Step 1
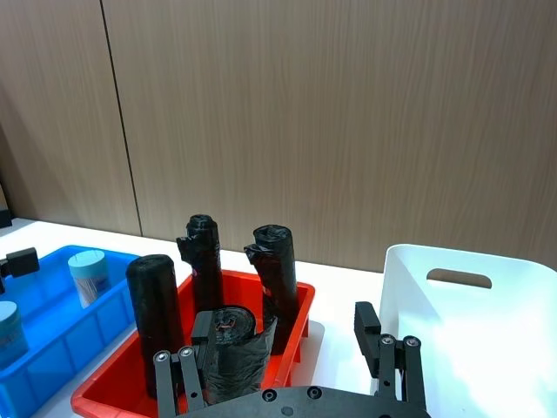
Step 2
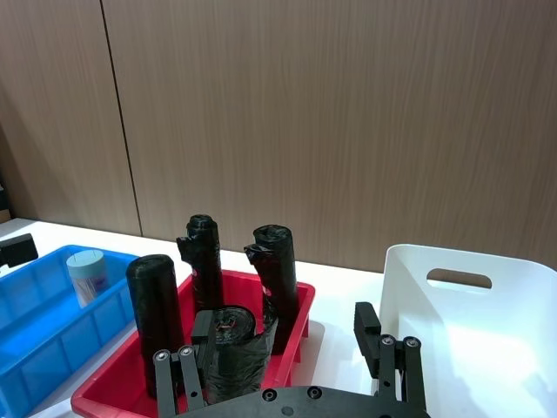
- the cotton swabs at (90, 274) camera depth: 487 mm
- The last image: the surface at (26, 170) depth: 786 mm
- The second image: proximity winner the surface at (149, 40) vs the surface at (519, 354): the surface at (519, 354)
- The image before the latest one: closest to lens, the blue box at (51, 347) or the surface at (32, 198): the blue box at (51, 347)
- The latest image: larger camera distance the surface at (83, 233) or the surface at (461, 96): the surface at (83, 233)
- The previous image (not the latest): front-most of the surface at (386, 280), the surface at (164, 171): the surface at (386, 280)
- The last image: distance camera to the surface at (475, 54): 459 mm
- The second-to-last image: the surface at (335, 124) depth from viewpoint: 549 mm
